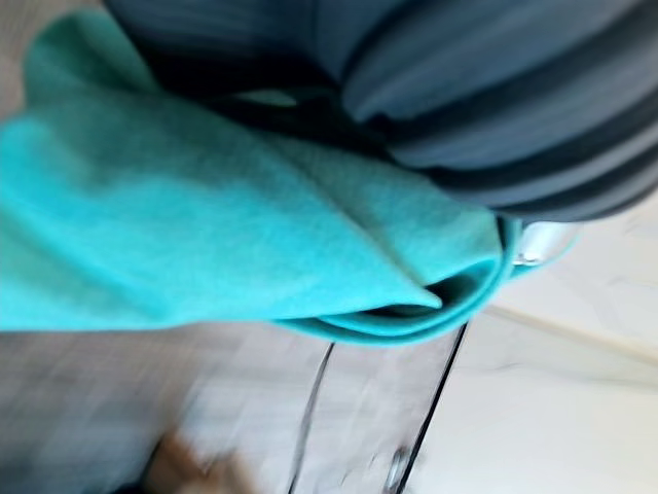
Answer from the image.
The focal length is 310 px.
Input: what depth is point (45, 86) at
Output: 7.7 cm.
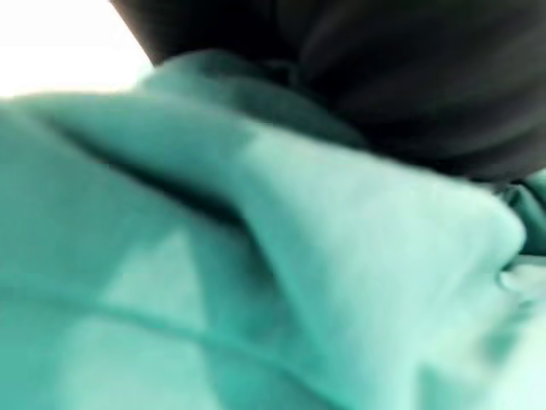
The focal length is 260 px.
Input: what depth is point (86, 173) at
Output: 5.5 cm.
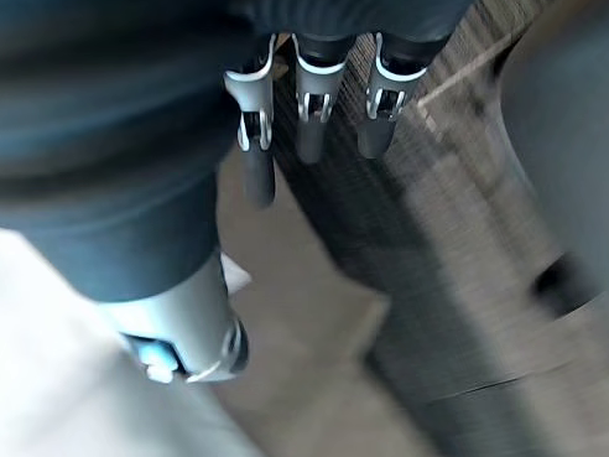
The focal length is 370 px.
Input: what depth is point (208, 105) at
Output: 8.3 cm.
